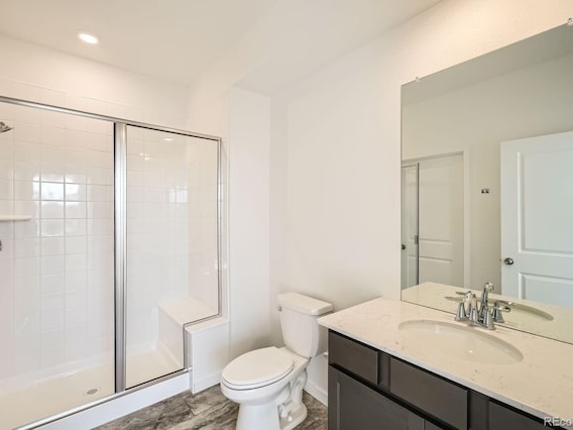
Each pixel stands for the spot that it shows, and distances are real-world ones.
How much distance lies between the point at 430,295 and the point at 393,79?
124 cm

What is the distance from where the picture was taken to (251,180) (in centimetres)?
250

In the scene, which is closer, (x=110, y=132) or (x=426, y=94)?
(x=426, y=94)

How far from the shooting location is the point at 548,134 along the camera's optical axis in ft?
3.90

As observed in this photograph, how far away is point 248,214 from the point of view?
248 cm

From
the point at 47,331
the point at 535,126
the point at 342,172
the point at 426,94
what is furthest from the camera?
the point at 47,331

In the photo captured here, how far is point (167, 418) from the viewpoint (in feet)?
6.25

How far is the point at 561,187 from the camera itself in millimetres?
1154

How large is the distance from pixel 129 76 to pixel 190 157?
0.94 metres

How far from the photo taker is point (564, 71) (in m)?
1.15

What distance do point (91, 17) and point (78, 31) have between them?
0.82ft

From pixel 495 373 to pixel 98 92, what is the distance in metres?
3.25

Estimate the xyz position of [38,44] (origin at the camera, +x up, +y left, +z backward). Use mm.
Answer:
(1331, 1941, -2241)

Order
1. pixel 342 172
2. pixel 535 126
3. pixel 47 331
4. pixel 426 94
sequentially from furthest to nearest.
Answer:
pixel 47 331, pixel 342 172, pixel 426 94, pixel 535 126

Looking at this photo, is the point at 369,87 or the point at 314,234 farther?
the point at 314,234

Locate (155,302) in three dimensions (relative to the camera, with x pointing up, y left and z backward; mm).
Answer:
(-796, 1193, -2611)

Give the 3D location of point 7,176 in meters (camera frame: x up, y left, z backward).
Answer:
(0.29, 2.08, -2.13)

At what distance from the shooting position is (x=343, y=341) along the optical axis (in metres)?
1.29

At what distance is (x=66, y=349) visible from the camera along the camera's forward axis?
237 cm

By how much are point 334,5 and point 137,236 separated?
223cm

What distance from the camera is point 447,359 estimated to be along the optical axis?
1007 millimetres

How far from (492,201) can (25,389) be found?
3.35m

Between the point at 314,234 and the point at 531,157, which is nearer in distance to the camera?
the point at 531,157
